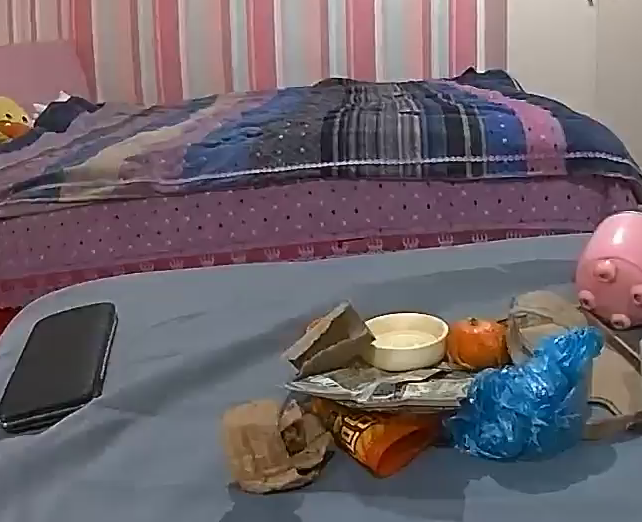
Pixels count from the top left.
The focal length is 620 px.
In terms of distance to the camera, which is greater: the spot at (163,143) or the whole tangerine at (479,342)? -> the spot at (163,143)
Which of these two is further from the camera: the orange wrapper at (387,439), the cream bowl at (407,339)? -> the cream bowl
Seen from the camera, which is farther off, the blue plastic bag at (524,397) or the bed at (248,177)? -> the bed
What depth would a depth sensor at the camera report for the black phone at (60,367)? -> 0.43 m
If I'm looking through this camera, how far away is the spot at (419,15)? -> 3.02 m
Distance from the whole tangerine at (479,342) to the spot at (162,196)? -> 1.10 m
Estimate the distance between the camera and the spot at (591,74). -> 2.43 m
